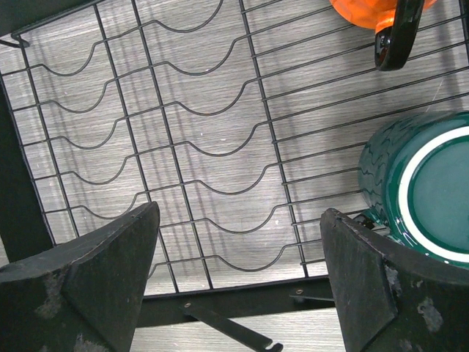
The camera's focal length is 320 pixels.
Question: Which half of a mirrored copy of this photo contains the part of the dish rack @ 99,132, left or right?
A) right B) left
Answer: A

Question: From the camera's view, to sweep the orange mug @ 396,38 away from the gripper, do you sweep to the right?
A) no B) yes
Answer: B

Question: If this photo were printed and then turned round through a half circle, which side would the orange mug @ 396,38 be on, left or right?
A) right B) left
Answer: B

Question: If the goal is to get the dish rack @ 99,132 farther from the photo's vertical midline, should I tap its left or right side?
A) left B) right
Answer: B

